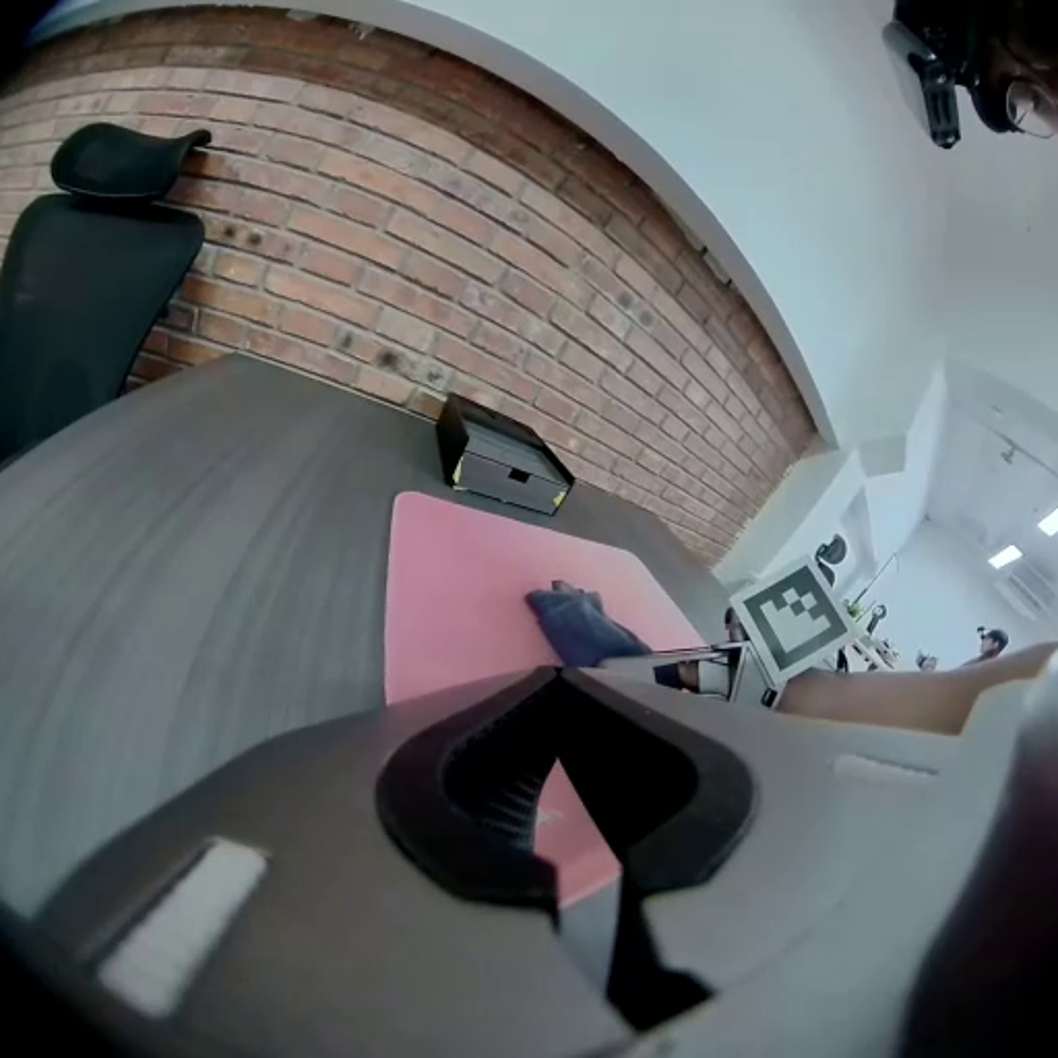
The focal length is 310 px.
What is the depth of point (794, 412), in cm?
100.9
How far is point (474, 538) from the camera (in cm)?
36.0
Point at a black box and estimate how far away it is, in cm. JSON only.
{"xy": [503, 457], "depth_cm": 46.9}
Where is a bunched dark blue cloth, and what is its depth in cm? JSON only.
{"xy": [581, 618], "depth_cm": 27.9}
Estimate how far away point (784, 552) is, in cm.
119.6
